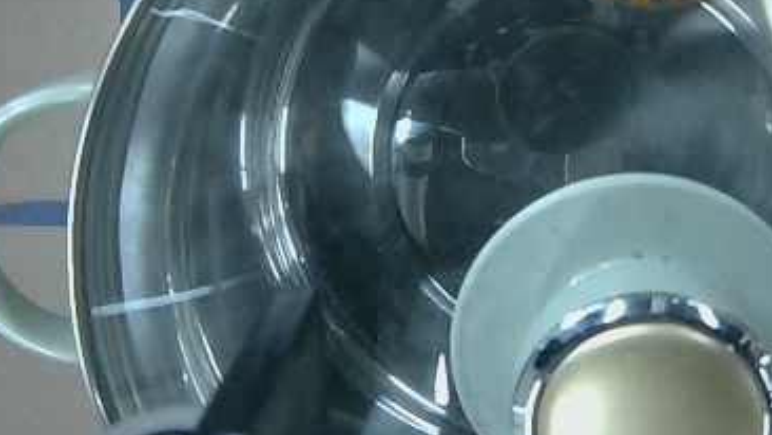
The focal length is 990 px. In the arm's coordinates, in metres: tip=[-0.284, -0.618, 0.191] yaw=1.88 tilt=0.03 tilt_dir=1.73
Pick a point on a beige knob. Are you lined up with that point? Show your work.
Beige knob: pixel (654, 423)
Spot straight below the gripper: (600, 323)
Error right in the image ≈ 0.008 m
Error up in the image ≈ -0.014 m
Image right, in the arm's axes = (cos(yaw), sin(yaw)) = (cos(1.88), sin(1.88)) = (-0.304, 0.953)
Image up, in the arm's axes = (-sin(yaw), cos(yaw)) = (-0.953, -0.304)
Move = error right * image right + error up * image up = 0.008 * (-0.304, 0.953) + (-0.014) * (-0.953, -0.304) = (0.011, 0.012) m
Goal = tip + move = (-0.284, -0.618) + (0.011, 0.012) = (-0.273, -0.606) m
Length of the move = sqrt(0.011^2 + 0.012^2) = 0.016 m
Lined up (within 0.02 m)? 0.016 < 0.02, so yes
